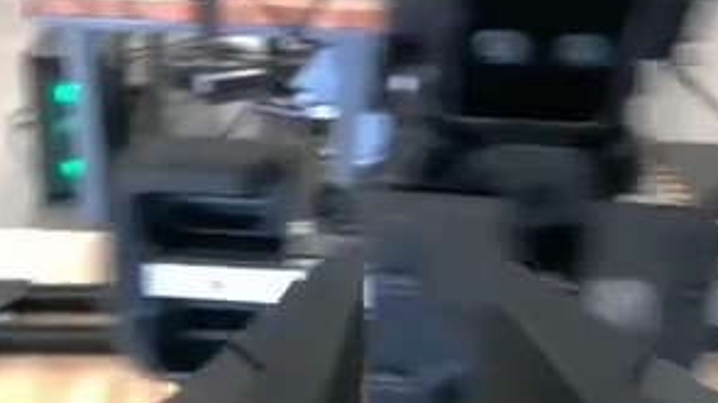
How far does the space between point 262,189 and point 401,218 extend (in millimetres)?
36

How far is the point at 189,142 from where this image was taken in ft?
0.608

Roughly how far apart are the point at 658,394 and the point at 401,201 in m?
0.102

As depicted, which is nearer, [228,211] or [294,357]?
[294,357]

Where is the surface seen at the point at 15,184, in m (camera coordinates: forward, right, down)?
(2.554, -1.118, -0.057)

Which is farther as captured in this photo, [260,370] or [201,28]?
[201,28]

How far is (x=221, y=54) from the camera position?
2.908 meters

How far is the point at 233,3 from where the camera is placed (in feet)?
5.342

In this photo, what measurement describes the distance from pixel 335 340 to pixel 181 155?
11.2 cm

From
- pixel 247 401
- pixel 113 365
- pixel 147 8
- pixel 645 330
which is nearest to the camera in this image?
pixel 247 401

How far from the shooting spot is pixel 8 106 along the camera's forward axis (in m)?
3.022

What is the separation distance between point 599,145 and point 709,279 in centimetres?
3.9

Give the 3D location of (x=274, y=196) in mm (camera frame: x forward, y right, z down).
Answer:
(182, -19, -1)

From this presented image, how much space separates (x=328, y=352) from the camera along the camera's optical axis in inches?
2.95

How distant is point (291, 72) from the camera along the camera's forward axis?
2628 mm

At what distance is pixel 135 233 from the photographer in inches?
7.15

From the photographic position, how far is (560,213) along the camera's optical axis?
182 mm

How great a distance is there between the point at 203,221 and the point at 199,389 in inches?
4.72

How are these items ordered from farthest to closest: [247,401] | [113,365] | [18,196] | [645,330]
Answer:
1. [18,196]
2. [113,365]
3. [645,330]
4. [247,401]

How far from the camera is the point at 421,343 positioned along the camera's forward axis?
16.6 centimetres

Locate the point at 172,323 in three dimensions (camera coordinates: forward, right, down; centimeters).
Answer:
(18.9, -4.5, 2.9)

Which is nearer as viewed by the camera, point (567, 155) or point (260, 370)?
point (260, 370)

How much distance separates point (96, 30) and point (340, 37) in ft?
1.736
